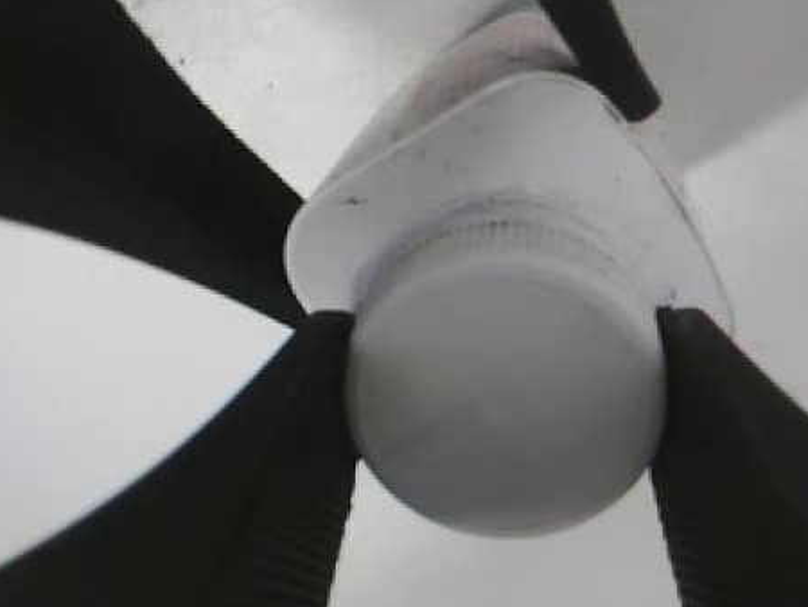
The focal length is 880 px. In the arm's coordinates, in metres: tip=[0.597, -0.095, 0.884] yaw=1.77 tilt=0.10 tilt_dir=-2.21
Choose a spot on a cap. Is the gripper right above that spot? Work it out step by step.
Cap: at (503, 395)
Spot straight below the gripper: (507, 376)
Gap right in the image ≈ 0.000 m
Gap up in the image ≈ 0.009 m (as if seen from straight overhead; perspective puts the point's pixel below the landing spot)
Image right, in the arm's axes = (cos(yaw), sin(yaw)) = (cos(1.77), sin(1.77)) = (-0.198, 0.980)
Image up, in the arm's axes = (-sin(yaw), cos(yaw)) = (-0.980, -0.198)
Move = gap right * image right + gap up * image up = 0.000 * (-0.198, 0.980) + 0.009 * (-0.980, -0.198) = (-0.009, -0.002) m
Target = tip + move = (0.597, -0.095) + (-0.009, -0.002) = (0.588, -0.097) m
Length of the move = sqrt((-0.009)^2 + (-0.002)^2) = 0.009 m
Lined up (within 0.02 m)? 0.009 < 0.02, so yes
